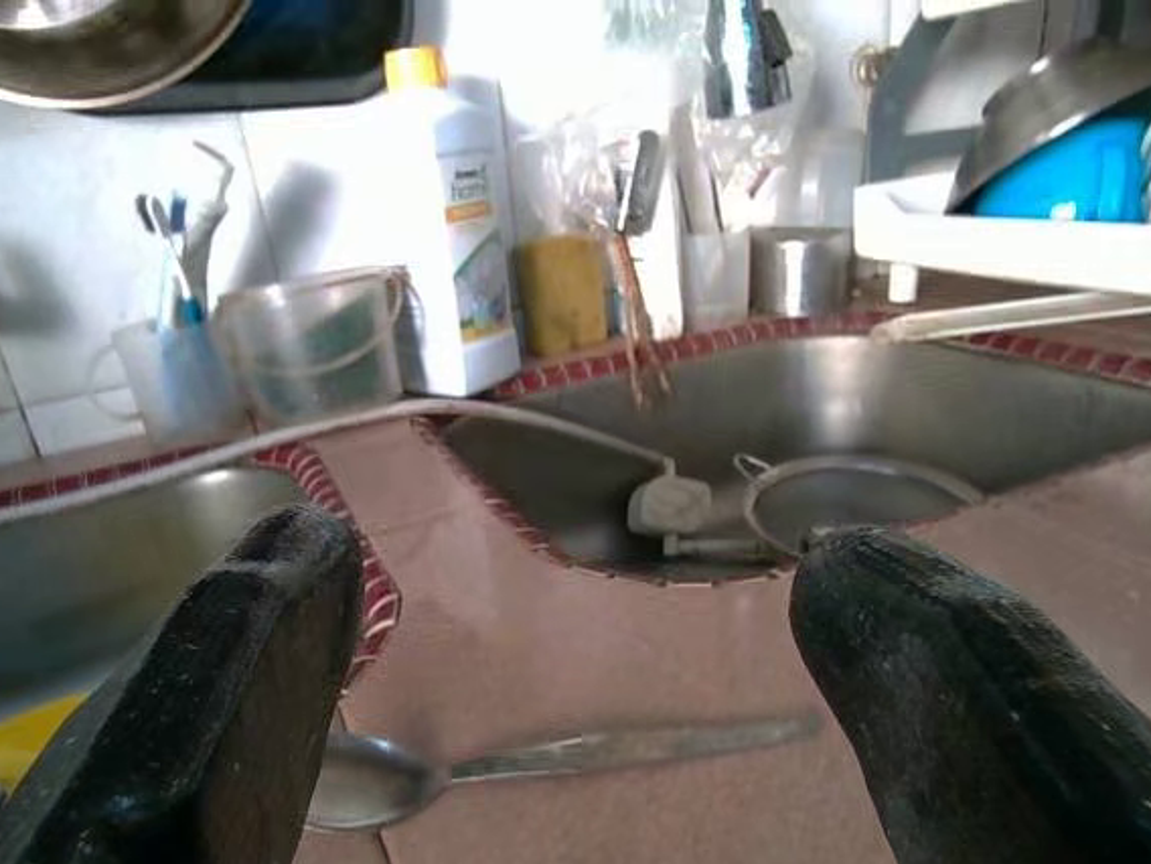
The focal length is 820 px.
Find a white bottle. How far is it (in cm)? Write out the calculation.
Location: (461, 349)
Edges: (433, 48), (462, 394)
Size in the image = sqrt((462 - 433)^2 + (394 - 48)^2) = 347 px
Physical size: about 22.5 cm
Distance from the camera = focal length * physical size / size in the image = 820 * 22.5 / 347 = 53.2 cm
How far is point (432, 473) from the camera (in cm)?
46.1
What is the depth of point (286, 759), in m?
0.077
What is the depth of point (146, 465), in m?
0.536
